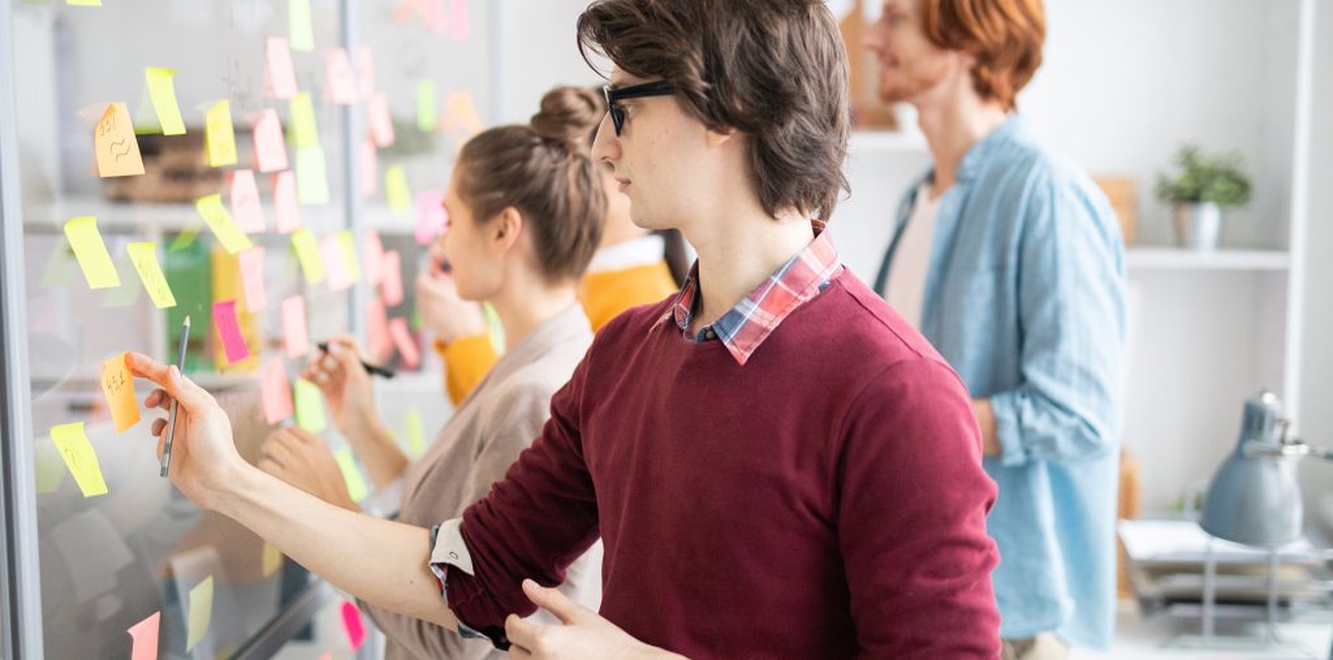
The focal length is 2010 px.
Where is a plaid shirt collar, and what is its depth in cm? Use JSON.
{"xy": [763, 297], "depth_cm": 182.4}
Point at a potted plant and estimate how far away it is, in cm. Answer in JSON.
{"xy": [1203, 194], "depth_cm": 368.0}
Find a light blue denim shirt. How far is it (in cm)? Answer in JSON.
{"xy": [1036, 369], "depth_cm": 252.0}
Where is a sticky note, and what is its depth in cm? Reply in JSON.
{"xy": [119, 392], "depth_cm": 198.6}
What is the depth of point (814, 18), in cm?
182.8
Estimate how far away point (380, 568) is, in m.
2.047
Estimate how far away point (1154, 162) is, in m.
3.873
